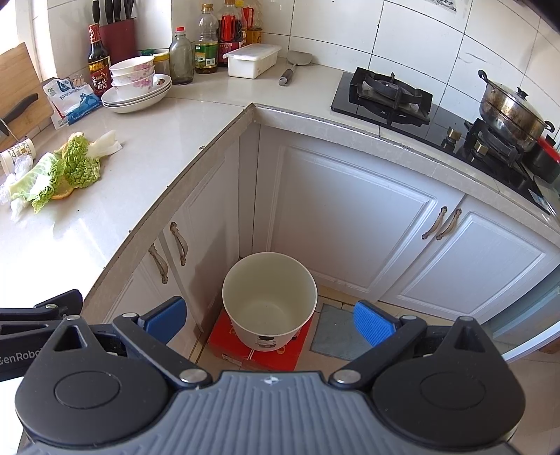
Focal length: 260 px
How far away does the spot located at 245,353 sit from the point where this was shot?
80 centimeters
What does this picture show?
It shows a kitchen with a white bin on the floor, leafy greens, bowls and bottles on the counter, a pot on a gas stove, and a black gripper with blue tips in front.
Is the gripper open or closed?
The gripper is open.
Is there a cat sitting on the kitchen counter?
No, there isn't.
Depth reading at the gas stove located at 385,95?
62 centimeters
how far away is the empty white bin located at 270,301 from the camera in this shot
87 centimeters
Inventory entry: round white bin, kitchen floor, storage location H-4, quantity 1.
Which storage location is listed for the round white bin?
H-4
